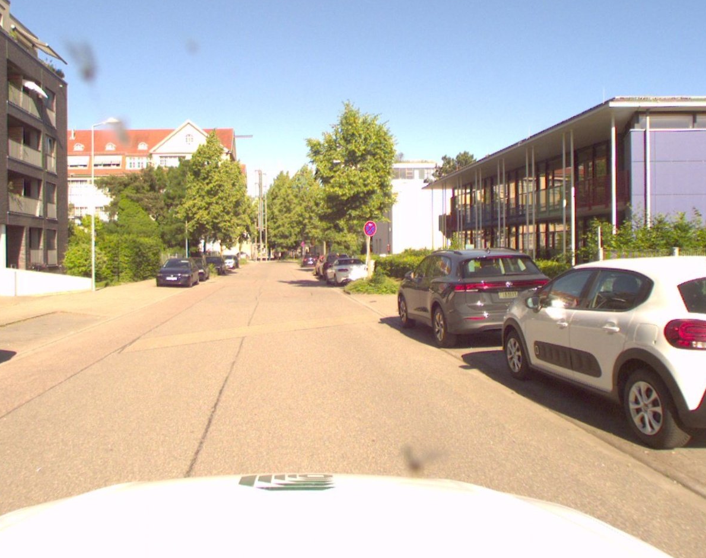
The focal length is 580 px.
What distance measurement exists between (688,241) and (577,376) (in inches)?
341

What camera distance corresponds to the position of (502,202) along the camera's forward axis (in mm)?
34457

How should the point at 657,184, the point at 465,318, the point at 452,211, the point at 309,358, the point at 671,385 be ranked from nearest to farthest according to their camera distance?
1. the point at 671,385
2. the point at 309,358
3. the point at 465,318
4. the point at 657,184
5. the point at 452,211

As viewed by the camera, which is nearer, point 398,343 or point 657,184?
point 398,343

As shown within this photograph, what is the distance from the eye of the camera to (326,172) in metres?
23.6

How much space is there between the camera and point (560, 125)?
26134mm

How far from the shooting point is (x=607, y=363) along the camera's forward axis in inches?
218

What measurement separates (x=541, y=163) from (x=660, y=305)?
33.2 metres

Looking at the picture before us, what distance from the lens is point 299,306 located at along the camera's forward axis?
17733 mm

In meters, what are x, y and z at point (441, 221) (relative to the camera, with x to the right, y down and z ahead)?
(7.04, -4.78, 49.18)

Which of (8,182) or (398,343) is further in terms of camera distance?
(8,182)

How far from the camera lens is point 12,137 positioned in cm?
2962

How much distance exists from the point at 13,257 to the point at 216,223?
12986 mm

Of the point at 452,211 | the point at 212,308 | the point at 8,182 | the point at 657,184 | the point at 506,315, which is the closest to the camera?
the point at 506,315

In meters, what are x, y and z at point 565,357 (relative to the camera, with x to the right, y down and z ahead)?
(2.11, 0.78, 6.24)

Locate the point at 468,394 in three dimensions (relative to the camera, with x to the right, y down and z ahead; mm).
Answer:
(1242, 1261, 6696)

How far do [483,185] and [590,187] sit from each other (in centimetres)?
1192

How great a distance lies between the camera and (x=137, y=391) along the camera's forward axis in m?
6.52

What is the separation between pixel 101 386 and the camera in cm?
668

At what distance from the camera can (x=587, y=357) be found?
5.81m

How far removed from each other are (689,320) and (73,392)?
608cm

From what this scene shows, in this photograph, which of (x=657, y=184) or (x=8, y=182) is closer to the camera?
(x=657, y=184)

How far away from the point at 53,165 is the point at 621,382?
3690 cm
